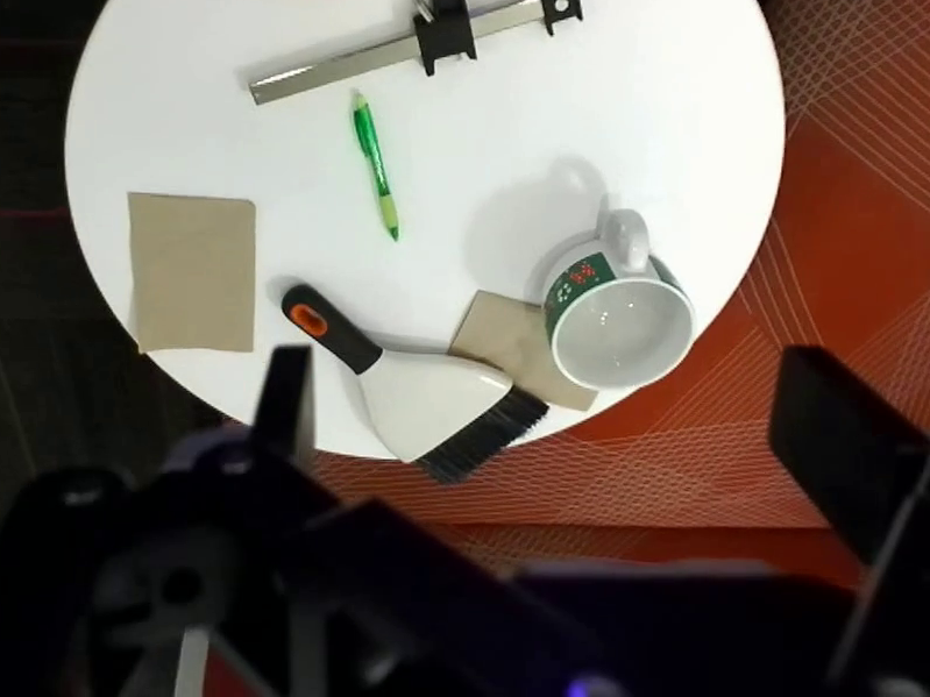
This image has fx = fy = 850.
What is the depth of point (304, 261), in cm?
75.4
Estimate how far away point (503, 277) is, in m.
0.771
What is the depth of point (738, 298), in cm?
116.4
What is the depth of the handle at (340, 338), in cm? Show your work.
Actual size ≈ 10.2 cm
Endpoints: (287, 291), (371, 365)
Size in pixels = √((371 - 287)² + (365 - 291)²) = 112 px
Distance from the camera = focal length × actual size / size in pixels = 850 × 10.2 / 112 = 77.4 cm
